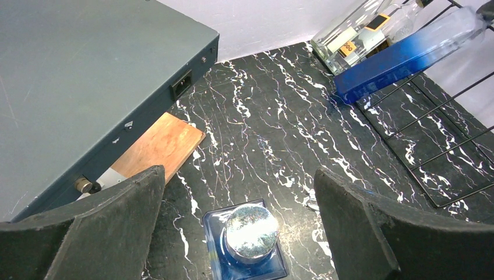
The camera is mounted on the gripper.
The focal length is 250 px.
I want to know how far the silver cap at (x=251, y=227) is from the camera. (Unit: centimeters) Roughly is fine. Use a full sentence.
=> Looking through the camera, the silver cap at (x=251, y=227) is about 16 cm away.
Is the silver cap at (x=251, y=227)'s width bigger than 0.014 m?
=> yes
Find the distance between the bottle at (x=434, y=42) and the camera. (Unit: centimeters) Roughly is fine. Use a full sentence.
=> The bottle at (x=434, y=42) has a depth from the camera of 49 cm.
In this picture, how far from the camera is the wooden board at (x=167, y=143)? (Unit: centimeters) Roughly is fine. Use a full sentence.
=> Seen from the camera, the wooden board at (x=167, y=143) lies at a depth of 53 cm.
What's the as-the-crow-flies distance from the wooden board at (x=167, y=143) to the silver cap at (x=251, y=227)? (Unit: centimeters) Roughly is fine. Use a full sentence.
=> Measured in 3D, the distance from the wooden board at (x=167, y=143) to the silver cap at (x=251, y=227) is 41 cm.
